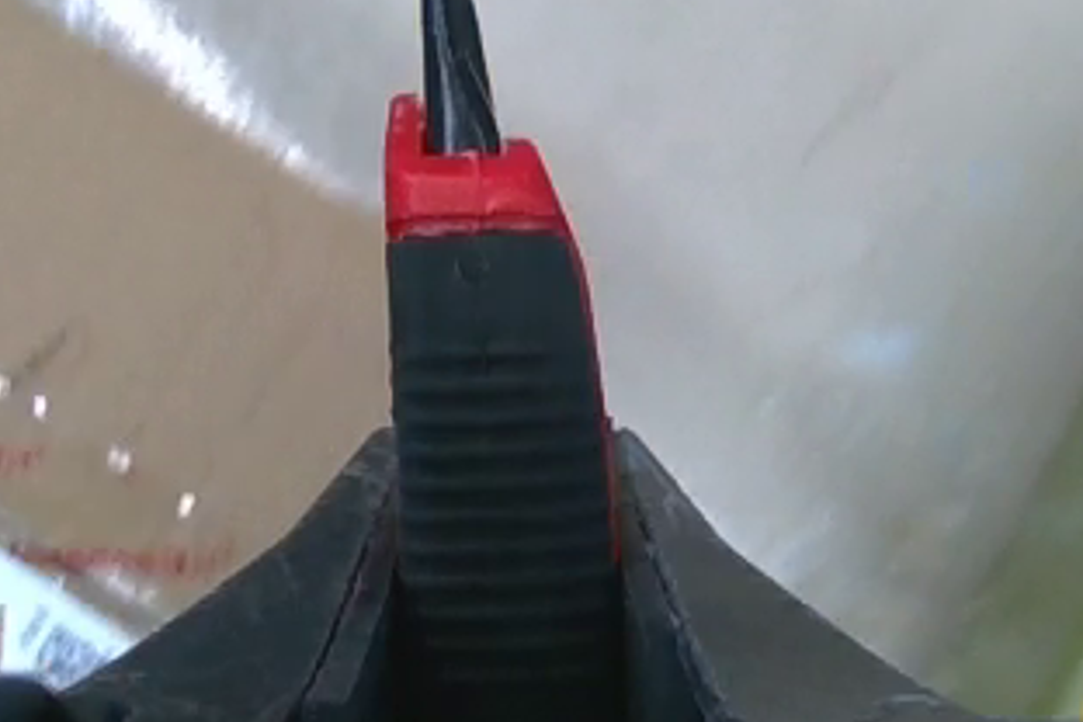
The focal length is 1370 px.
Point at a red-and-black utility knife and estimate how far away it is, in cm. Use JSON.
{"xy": [508, 532], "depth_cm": 10.2}
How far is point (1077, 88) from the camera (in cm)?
49.1
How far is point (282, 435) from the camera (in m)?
0.280
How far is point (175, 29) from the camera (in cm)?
49.5
